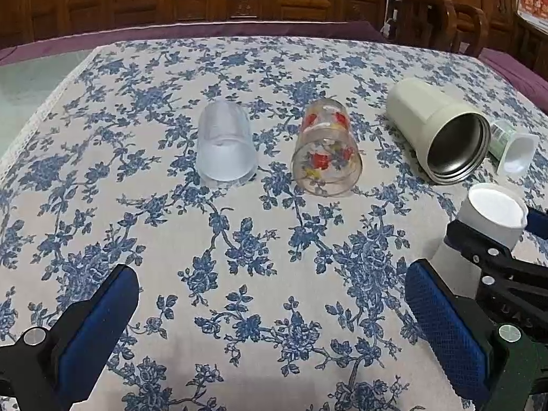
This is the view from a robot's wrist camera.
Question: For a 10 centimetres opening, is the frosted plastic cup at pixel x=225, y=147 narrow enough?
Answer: Yes.

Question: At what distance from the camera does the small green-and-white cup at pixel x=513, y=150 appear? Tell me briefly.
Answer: About 35.1 centimetres from the camera.

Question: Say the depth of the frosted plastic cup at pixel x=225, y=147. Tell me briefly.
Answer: Its depth is about 30.6 centimetres.

